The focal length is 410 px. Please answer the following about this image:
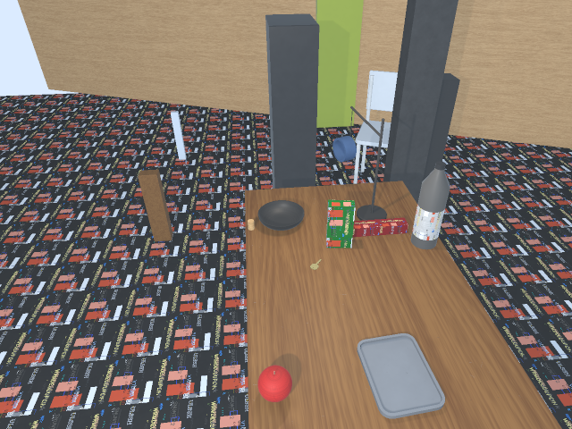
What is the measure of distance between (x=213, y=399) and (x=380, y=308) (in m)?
1.04

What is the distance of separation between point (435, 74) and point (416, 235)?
127.5 centimetres

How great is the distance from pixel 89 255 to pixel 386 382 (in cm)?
226.2

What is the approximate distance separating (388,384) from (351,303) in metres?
0.27

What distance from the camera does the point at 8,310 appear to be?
2302 mm

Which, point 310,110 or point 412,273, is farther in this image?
point 310,110

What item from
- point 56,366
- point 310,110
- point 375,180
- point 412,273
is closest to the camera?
point 412,273

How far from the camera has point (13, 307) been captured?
2323 millimetres

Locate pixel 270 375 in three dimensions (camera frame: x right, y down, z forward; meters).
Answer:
(-0.034, 0.368, 0.938)

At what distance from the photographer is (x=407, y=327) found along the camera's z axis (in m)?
1.13

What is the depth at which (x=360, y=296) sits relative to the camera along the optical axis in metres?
1.23

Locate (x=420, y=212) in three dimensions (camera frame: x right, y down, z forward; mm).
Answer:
(447, -7, 1346)

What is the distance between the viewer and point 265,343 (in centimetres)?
110.0

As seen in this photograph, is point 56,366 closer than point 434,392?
No

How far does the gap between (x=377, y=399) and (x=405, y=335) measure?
21.2cm

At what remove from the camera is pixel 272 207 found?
1590mm

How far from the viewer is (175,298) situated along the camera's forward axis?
2344 millimetres

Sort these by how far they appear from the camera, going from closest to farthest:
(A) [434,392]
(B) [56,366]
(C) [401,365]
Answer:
(A) [434,392] < (C) [401,365] < (B) [56,366]

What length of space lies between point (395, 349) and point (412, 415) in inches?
6.99

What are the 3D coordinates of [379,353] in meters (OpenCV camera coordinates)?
(0.245, 0.362, 1.061)

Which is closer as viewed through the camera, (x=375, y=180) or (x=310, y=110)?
(x=375, y=180)

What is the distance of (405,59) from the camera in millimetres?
2235

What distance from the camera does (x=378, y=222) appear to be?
147.4cm
